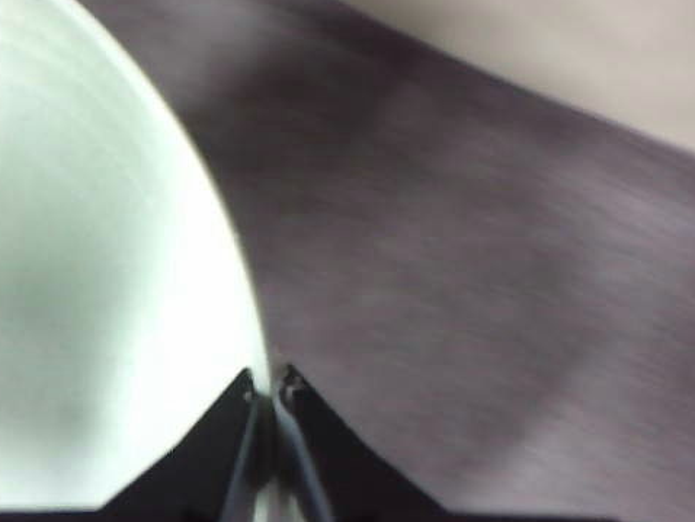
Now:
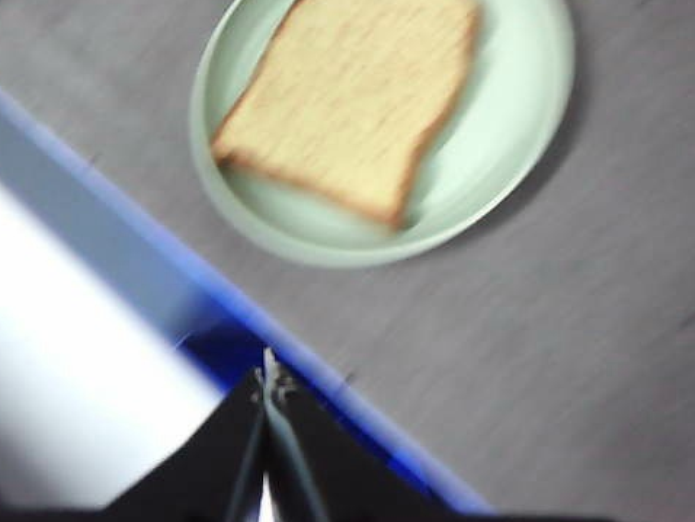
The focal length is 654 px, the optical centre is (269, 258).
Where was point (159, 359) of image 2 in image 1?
out of view
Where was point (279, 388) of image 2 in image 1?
on the gripper
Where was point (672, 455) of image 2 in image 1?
out of view
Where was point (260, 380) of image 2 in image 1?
on the gripper
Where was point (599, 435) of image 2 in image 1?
out of view
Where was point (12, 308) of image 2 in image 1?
out of view
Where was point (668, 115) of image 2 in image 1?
out of view
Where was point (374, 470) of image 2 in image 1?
on the gripper
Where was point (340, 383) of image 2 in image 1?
out of view
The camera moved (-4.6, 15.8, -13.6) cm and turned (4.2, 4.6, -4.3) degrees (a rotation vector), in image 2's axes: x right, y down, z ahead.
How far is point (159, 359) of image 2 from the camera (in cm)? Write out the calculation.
In image 1: out of view, so can't triangulate
Estimated depth ≈ 37.5 cm
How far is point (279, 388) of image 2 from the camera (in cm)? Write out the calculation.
In image 1: it moves with the camera, so can't triangulate
Estimated depth ≈ 11.7 cm
